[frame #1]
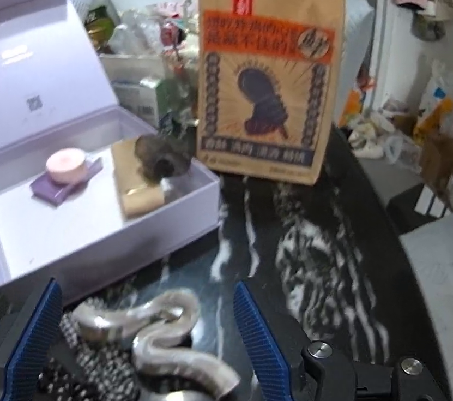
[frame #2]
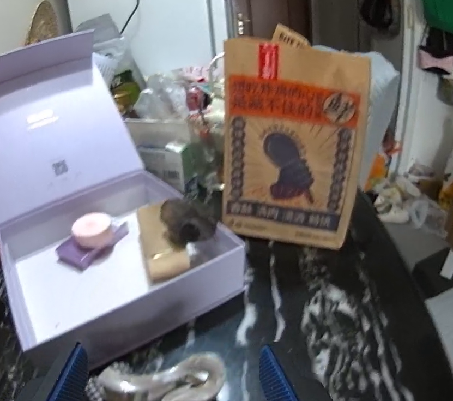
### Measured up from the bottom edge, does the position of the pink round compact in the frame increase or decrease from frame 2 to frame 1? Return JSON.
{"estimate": "increase"}

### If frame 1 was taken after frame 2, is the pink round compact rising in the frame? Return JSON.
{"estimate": "yes"}

